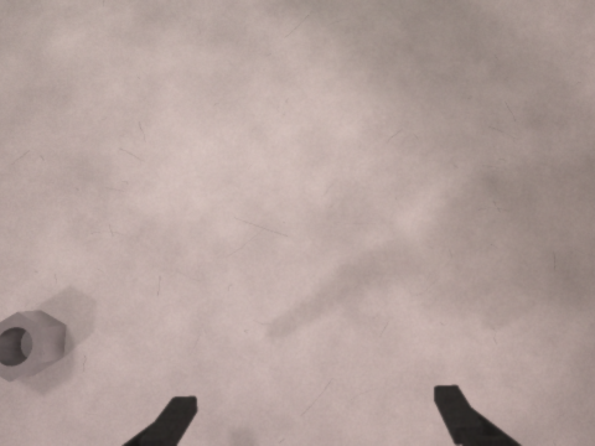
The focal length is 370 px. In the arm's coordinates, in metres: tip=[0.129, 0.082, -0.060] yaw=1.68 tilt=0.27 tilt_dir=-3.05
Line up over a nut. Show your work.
Nut: pixel (9, 345)
Spot straight below the gripper: (319, 380)
Gap right in the image ≈ -0.140 m
Gap up in the image ≈ 0.022 m
Image right, in the arm's axes = (cos(yaw), sin(yaw)) = (cos(1.68), sin(1.68)) = (-0.109, 0.994)
Image up, in the arm's axes = (-sin(yaw), cos(yaw)) = (-0.994, -0.109)
Move = gap right × image right + gap up × image up = -0.140 × (-0.109, 0.994) + 0.022 × (-0.994, -0.109) = (-0.007, -0.142) m
New position = tip + move = (0.129, 0.082) + (-0.007, -0.142) = (0.122, -0.060) m
Distance to move = √((-0.007)² + (-0.142)²) = 0.142 m
Lined up to begin with (within 0.02 m)? 0.142 ≥ 0.02, so no
